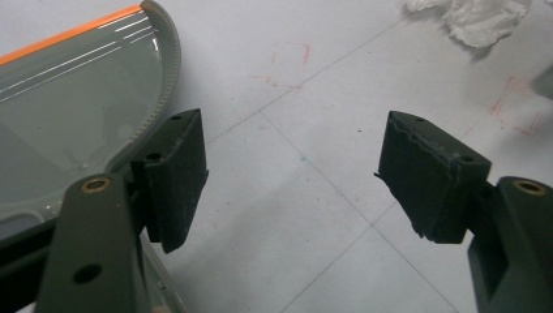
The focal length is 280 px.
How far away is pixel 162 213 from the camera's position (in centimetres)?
7.7

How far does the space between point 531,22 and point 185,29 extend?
26.5 cm

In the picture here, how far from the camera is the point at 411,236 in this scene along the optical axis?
13.8 centimetres

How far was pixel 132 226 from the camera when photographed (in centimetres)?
6.2

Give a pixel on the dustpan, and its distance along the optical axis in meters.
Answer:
(67, 98), 0.174 meters

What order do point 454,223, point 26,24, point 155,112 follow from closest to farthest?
1. point 454,223
2. point 155,112
3. point 26,24

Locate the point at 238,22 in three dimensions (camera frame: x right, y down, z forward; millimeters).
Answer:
(-28, -102, 215)

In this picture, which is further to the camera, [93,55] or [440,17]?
[440,17]

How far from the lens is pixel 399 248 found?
135 mm

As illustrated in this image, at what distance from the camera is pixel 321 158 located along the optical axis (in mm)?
159

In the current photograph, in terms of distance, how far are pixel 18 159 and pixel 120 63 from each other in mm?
82

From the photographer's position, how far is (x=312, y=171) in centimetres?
15.5

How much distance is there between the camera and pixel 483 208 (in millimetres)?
72

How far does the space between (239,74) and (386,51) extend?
107 mm

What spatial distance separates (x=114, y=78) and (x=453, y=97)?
0.723 feet

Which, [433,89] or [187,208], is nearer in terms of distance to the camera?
[187,208]

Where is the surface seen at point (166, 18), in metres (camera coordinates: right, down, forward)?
(-0.071, -0.089, 0.182)

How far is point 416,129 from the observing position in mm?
89
